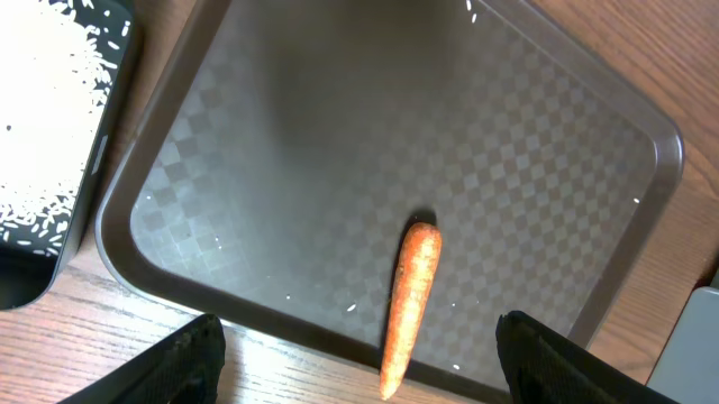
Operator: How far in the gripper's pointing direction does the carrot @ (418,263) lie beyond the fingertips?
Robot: 149 millimetres.
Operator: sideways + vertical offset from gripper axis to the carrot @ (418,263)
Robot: 41 millimetres right, 84 millimetres down.
